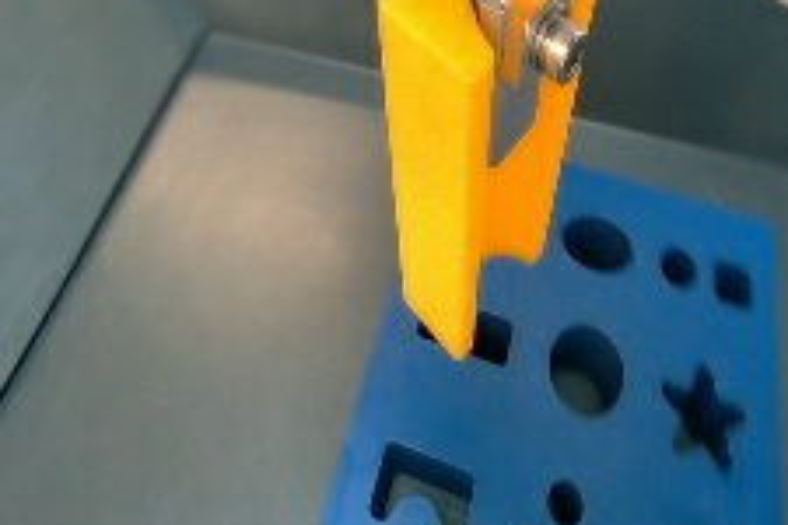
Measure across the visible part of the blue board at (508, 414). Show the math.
Real size ~ 23.4 cm
Edge pixels: (358, 414), (779, 414)
Apparent size = 779 - 358 = 421 px
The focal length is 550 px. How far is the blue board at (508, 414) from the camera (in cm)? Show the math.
Depth = focal length * real size / apparent size = 550 * 23.4 / 421 = 30.6 cm
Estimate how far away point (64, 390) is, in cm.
36.7
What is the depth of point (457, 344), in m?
0.179
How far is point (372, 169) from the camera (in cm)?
44.1
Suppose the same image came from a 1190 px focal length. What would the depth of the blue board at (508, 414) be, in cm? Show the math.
Depth = focal length * real size / apparent size = 1190 * 23.4 / 421 = 66.1 cm
